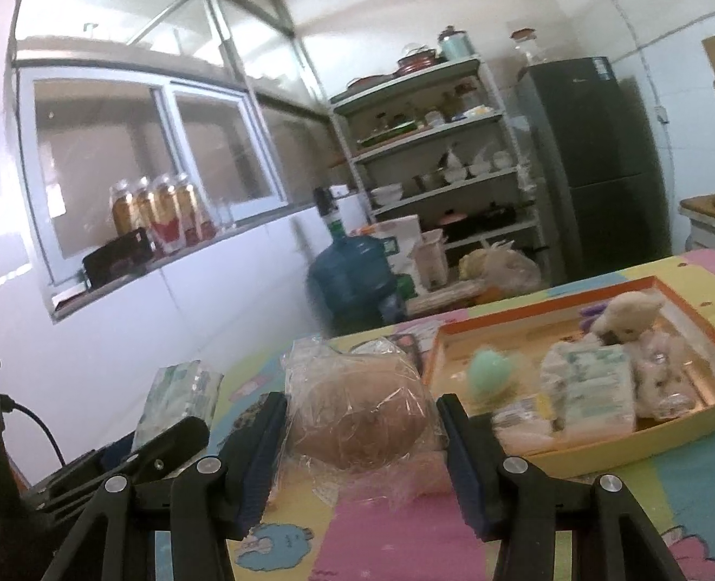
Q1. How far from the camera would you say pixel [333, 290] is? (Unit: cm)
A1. 114.9

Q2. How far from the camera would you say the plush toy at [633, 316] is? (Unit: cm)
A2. 21.2

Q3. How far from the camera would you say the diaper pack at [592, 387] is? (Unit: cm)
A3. 19.2

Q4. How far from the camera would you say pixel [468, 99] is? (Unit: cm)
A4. 188.3

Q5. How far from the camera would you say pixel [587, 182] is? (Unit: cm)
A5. 146.3

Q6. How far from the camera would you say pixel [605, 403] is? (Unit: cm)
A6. 17.7

